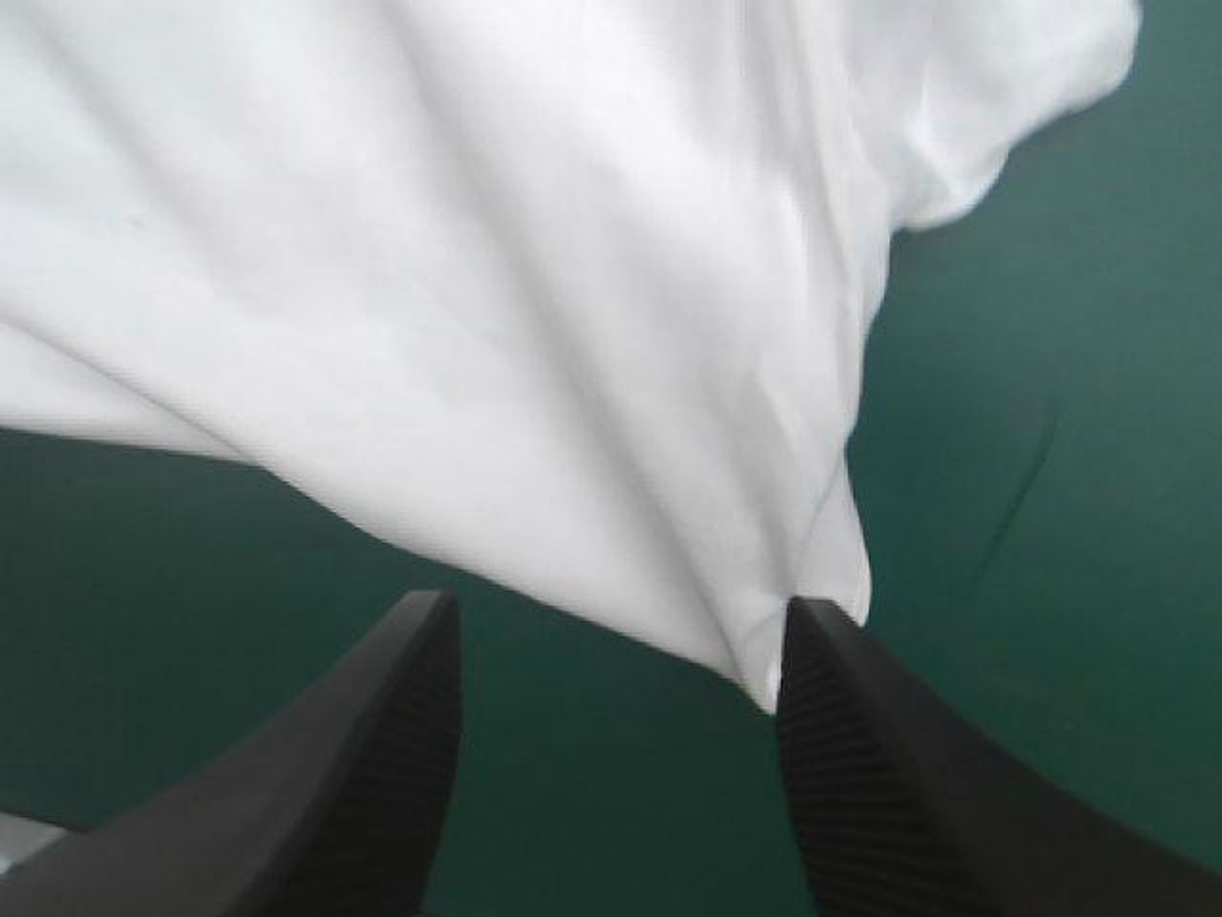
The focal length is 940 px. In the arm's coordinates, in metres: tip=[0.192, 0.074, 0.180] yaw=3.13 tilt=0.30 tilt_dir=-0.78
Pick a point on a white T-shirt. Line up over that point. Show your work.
White T-shirt: pixel (520, 276)
Spot straight below the gripper: (693, 519)
Error right in the image: about -0.041 m
Error up in the image: about 0.049 m
Image right, in the arm's axes = (cos(yaw), sin(yaw)) = (cos(3.13), sin(3.13)) = (-1.000, 0.012)
Image up, in the arm's axes = (-sin(yaw), cos(yaw)) = (-0.012, -1.000)
Move = error right * image right + error up * image up = -0.041 * (-1.000, 0.012) + 0.049 * (-0.012, -1.000) = (0.040, -0.049) m
Target = tip + move = (0.192, 0.074) + (0.040, -0.049) = (0.232, 0.025) m
Length of the move = sqrt(0.040^2 + (-0.049)^2) = 0.063 m
Lined up before the move (within 0.02 m)? 0.063 >= 0.02, so no
